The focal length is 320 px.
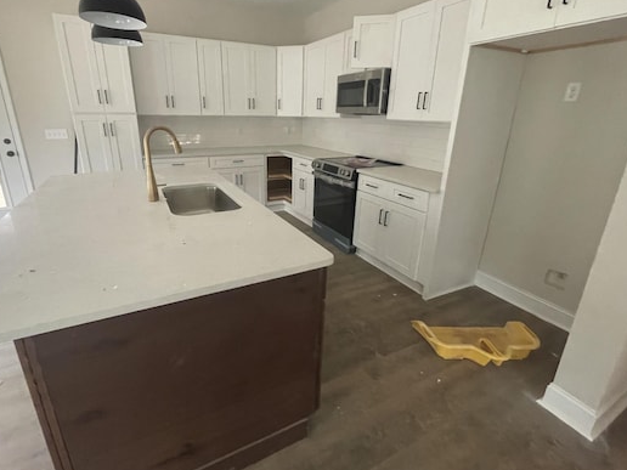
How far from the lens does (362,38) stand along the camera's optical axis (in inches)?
120

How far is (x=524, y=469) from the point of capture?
1.53 m

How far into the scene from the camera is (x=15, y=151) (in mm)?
3429

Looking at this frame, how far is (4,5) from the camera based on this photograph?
300 cm

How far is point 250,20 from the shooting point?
4.23m

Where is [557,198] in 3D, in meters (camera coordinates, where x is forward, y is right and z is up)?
(2.41, 1.72, 0.27)

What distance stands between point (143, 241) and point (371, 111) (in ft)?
8.35

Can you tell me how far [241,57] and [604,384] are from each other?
177 inches

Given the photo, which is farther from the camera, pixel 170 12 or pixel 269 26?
pixel 269 26

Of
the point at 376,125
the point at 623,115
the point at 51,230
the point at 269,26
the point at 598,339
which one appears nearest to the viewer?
the point at 51,230

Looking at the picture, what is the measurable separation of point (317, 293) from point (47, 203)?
1.52 metres

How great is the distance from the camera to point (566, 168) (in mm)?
2320

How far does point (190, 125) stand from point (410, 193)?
3.18m

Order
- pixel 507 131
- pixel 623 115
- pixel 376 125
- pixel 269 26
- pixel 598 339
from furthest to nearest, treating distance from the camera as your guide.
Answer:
pixel 269 26
pixel 376 125
pixel 507 131
pixel 623 115
pixel 598 339

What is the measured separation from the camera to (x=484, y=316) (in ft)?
8.49

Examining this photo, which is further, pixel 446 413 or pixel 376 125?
pixel 376 125

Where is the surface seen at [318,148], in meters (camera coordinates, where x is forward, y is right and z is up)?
(4.69, 0.06, 1.29)

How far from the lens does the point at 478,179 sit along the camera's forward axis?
2.59m

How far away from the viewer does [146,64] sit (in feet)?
11.5

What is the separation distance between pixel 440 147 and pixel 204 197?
218 cm

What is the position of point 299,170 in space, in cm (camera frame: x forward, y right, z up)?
(416, -20, 86)

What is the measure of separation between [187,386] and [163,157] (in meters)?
3.29
